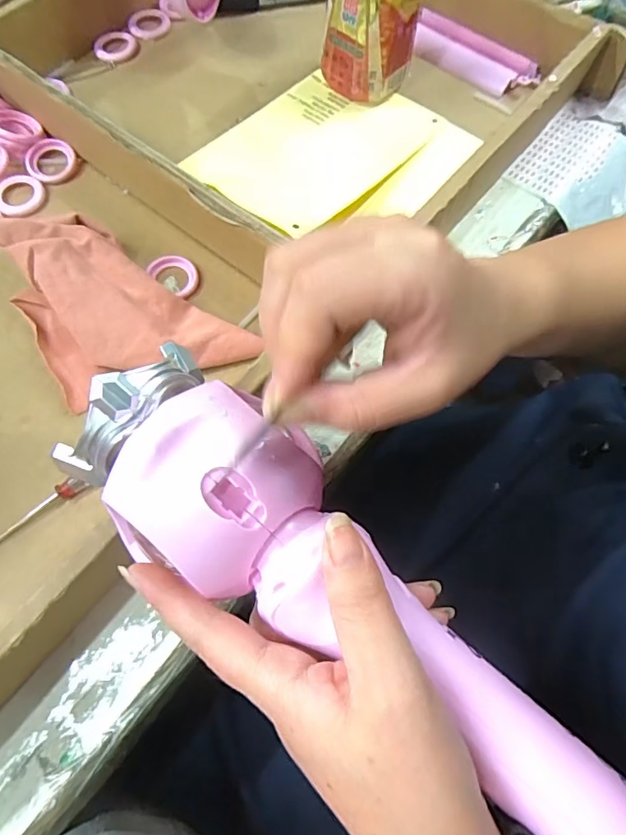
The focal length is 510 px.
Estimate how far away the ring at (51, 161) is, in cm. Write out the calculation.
Edge pixels: (24, 161), (79, 161)
Actual size: about 4.3 cm
Size in pixels = 79 - 24 = 55 px
Distance from the camera = focal length * actual size / size in pixels = 510 * 4.3 / 55 = 39.9 cm
